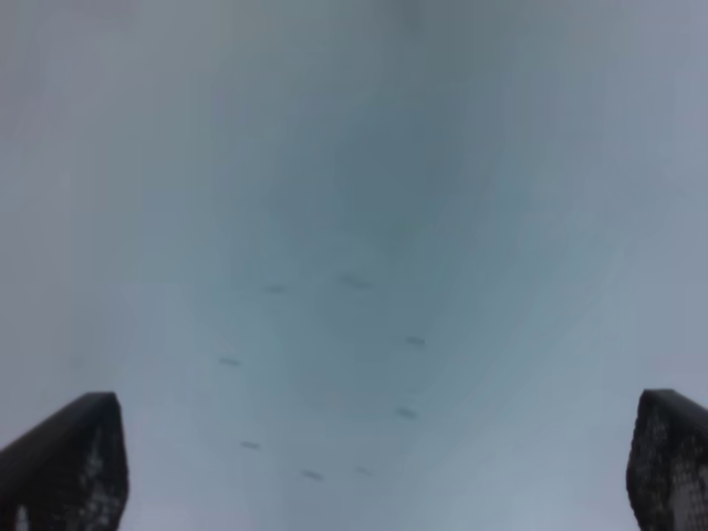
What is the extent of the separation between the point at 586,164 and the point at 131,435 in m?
0.169

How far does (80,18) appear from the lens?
0.205 metres

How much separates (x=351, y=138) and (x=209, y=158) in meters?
0.044

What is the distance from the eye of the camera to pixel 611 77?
20.5cm

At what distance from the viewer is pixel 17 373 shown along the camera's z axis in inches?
8.65

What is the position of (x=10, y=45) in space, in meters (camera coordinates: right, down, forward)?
(-0.105, -0.067, 0.207)

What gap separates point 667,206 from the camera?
20.9 cm

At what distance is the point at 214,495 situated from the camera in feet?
0.736

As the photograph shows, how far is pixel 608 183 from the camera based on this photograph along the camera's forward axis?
20.9 cm

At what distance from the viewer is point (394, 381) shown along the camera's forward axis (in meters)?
0.218

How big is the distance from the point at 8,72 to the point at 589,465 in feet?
0.722

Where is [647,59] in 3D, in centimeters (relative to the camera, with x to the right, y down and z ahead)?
(8.7, -6.2, 20.4)

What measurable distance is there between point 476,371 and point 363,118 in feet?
0.287

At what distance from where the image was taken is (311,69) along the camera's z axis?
0.675ft

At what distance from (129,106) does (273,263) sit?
65mm

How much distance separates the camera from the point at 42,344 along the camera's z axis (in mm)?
218

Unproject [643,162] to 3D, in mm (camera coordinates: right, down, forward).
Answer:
(88, -32, 208)

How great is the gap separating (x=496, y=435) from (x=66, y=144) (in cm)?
16.4
